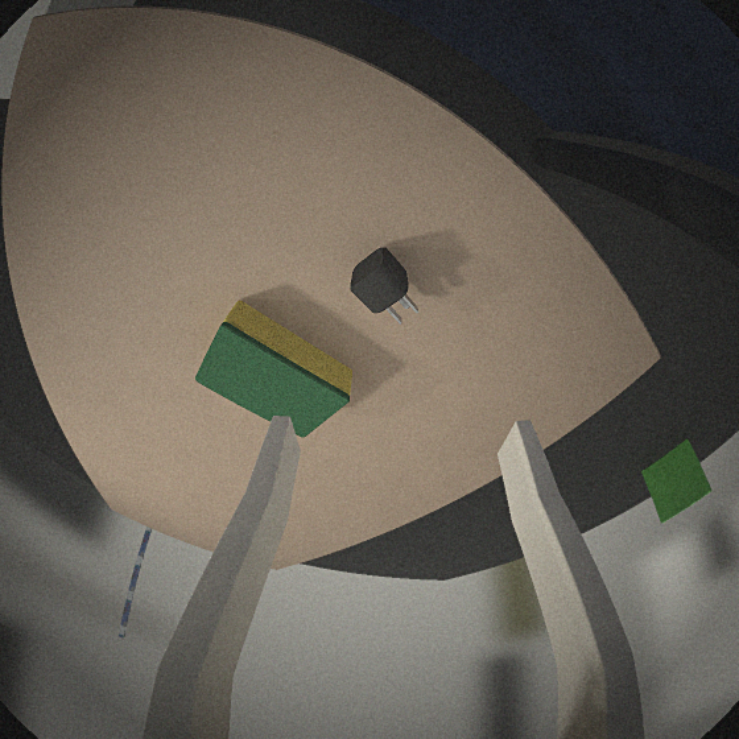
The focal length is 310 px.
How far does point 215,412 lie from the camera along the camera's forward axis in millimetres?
302

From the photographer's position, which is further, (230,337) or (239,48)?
(230,337)

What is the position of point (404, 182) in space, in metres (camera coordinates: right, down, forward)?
(0.020, -0.106, 0.153)

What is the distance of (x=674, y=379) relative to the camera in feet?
3.756

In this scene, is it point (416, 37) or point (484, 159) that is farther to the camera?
point (416, 37)

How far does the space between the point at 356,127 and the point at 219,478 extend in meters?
0.472

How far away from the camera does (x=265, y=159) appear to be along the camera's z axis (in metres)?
0.142

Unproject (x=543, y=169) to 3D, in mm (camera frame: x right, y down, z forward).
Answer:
(481, -554, 635)

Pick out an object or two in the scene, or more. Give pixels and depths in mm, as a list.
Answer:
- sponge (273, 371): 209 mm
- plug (382, 283): 161 mm

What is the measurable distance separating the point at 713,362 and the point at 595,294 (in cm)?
210.5

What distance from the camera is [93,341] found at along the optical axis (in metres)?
0.237

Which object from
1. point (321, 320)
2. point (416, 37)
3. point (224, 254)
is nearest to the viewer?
point (224, 254)

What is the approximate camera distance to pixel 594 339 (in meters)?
0.219

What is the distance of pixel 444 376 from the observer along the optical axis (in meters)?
0.255

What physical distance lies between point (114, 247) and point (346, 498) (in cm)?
42.2

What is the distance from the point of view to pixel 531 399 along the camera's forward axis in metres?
0.272

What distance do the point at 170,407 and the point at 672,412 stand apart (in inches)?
98.58

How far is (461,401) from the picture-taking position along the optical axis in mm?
276
